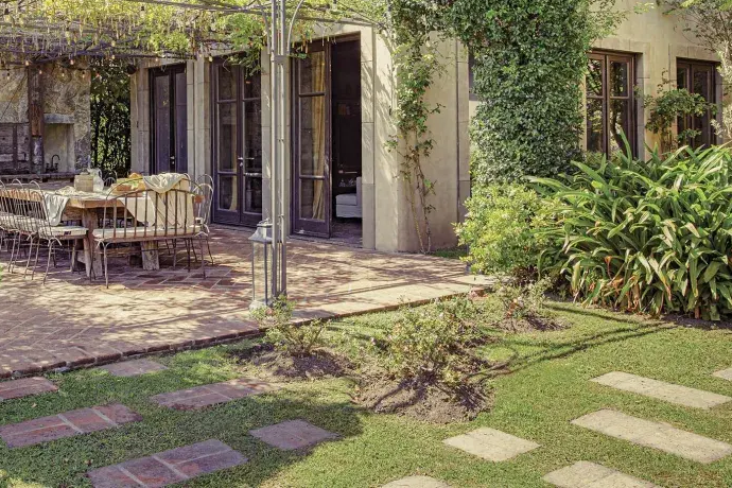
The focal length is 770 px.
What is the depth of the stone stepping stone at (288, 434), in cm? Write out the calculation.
Opposite edges: (250, 431), (335, 437)
True span ≈ 38.4 cm
Apparent span = sqrt((335 - 250)^2 + (437 - 431)^2) = 85 px
Distance from the camera = focal length * true span / apparent span = 770 * 38.4 / 85 = 347.9 cm
